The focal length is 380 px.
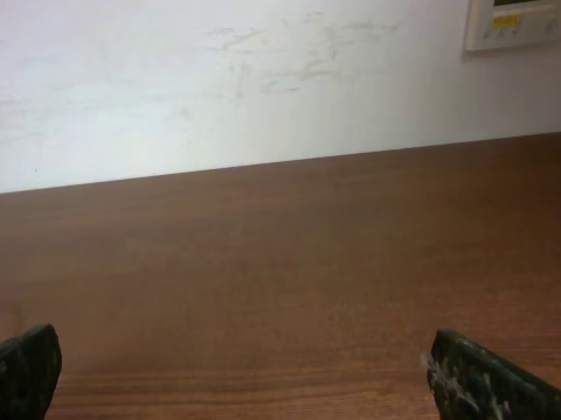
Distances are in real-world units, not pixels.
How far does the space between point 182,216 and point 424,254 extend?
294mm

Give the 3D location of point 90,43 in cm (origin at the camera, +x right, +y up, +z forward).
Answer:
(-27.0, 23.8, 51.5)

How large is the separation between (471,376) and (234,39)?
1.781 ft

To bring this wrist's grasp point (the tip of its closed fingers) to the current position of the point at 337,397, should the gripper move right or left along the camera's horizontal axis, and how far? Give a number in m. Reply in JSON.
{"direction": "right", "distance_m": 0.047}

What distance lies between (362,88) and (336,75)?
47 millimetres

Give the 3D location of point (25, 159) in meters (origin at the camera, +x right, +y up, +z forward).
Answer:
(-0.420, 0.084, 0.586)

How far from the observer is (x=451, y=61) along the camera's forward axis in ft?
1.92

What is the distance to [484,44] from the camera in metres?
0.57

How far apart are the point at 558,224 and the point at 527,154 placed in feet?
0.66

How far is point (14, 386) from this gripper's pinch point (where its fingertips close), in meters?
0.05

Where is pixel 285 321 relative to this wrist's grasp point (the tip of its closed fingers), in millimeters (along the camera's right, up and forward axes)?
(13, -61, 232)

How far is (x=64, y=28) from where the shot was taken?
501 mm

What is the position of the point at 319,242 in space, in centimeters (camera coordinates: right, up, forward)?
(4.2, -3.6, 42.6)

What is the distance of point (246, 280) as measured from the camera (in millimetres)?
377

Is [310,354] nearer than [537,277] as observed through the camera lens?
Yes

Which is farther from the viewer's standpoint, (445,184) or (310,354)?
(445,184)

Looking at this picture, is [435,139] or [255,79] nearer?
[255,79]

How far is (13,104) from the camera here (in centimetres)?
54.2

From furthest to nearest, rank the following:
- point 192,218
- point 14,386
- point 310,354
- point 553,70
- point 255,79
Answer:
point 553,70, point 255,79, point 192,218, point 310,354, point 14,386

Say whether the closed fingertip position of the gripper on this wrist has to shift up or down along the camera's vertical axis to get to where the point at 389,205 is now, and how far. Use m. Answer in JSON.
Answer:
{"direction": "up", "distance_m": 0.040}

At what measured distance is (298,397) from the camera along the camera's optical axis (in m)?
0.27

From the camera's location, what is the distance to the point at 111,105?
22.05 inches

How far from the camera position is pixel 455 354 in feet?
0.29

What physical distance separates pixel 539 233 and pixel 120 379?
42.6 cm

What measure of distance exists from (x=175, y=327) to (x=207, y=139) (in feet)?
1.16

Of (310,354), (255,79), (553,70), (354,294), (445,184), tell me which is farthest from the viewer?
(553,70)

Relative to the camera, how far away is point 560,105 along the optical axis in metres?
0.64
